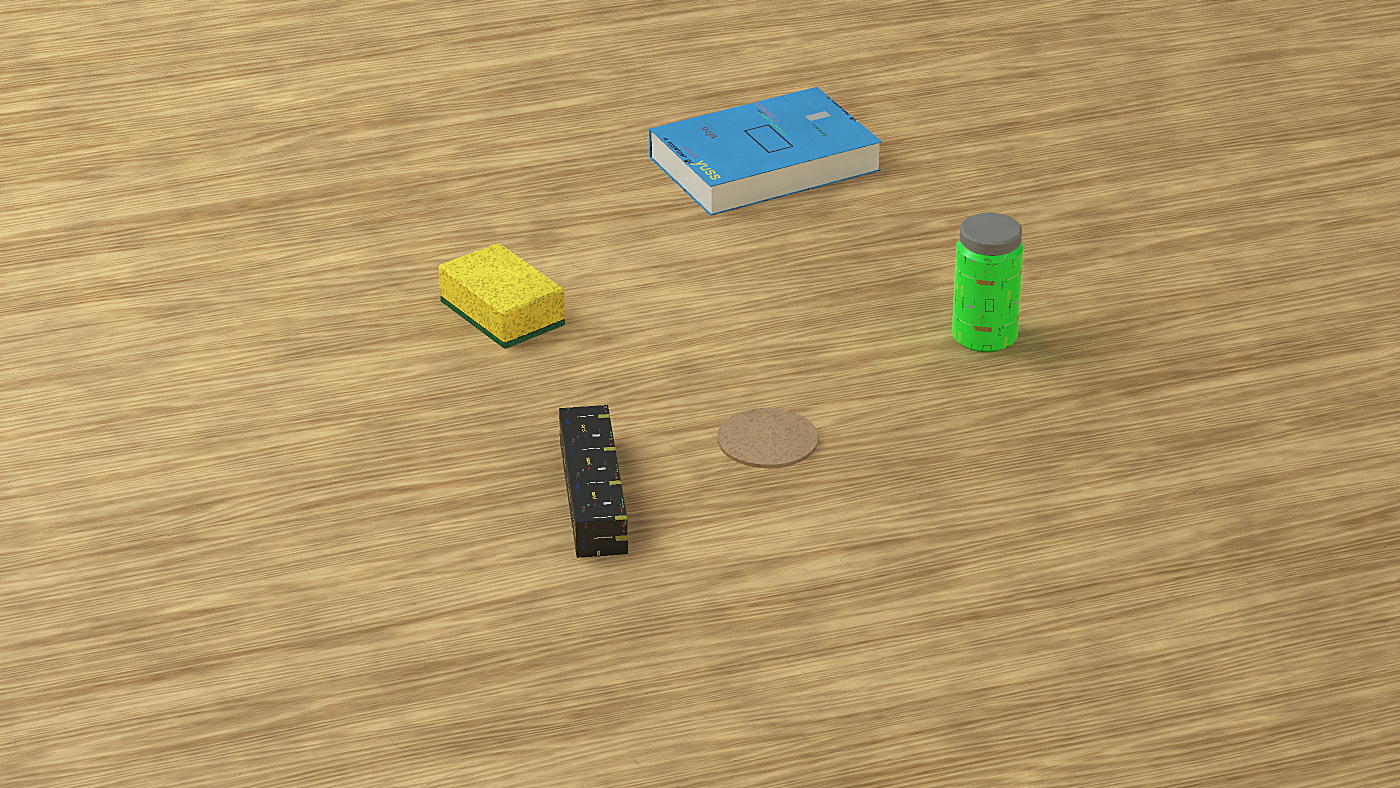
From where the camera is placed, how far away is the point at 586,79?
3.402 m

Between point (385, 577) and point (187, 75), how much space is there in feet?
3.121

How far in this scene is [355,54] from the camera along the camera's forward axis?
3.451 metres

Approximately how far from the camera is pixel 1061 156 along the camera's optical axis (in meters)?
3.259

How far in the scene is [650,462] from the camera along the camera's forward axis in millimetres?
2796

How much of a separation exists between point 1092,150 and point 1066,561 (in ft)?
2.372

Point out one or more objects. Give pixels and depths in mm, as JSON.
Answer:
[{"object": "book", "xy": [764, 150], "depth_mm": 3200}, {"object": "jar", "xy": [987, 282], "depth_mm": 2897}]

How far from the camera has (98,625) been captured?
259.9 cm

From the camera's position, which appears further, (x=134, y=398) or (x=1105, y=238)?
(x=1105, y=238)

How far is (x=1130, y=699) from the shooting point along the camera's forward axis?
99.13 inches

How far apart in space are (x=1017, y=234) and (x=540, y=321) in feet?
1.491

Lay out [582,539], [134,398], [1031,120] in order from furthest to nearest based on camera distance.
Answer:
1. [1031,120]
2. [134,398]
3. [582,539]

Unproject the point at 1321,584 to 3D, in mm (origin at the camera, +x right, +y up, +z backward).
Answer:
(522, -160, -2645)

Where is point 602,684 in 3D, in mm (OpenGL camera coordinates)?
(-78, -234, -2534)

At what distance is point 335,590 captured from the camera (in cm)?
263.9

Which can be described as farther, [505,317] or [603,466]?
[505,317]

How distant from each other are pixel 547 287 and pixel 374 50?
60.5 centimetres

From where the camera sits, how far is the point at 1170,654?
2566 mm
